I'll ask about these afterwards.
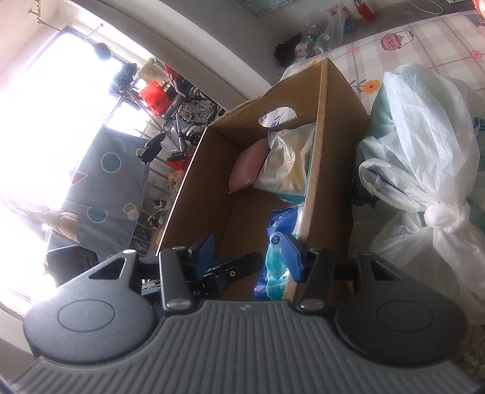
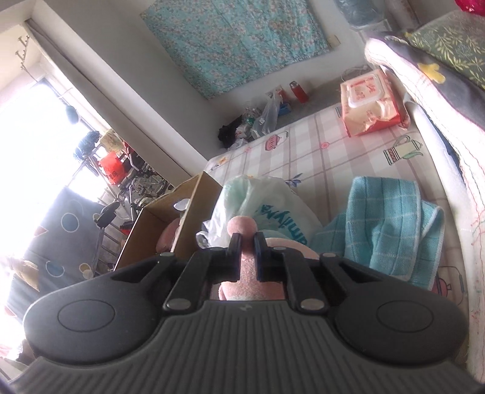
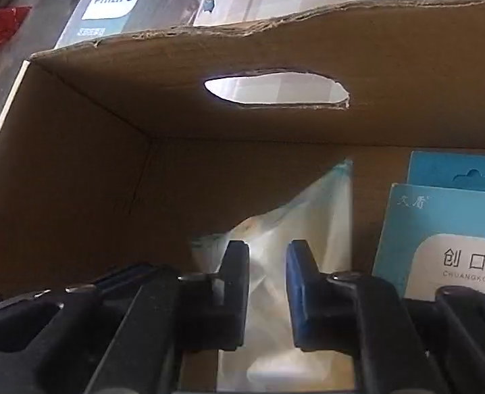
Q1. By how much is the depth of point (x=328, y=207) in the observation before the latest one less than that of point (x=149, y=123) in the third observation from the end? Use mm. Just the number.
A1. 2030

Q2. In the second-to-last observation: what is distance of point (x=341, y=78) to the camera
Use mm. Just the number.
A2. 1597

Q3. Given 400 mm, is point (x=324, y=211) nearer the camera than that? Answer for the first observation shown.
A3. yes

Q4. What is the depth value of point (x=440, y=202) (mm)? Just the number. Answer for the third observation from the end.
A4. 107

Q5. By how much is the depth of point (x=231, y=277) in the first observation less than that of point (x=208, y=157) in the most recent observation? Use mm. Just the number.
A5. 149

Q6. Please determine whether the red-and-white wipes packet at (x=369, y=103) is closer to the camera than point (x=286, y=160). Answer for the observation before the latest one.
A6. yes

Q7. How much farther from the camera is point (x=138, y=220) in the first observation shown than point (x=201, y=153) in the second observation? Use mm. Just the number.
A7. 419

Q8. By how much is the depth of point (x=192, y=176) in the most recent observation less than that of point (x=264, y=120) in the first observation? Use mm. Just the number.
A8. 81

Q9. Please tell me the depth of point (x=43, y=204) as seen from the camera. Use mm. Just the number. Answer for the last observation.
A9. 286

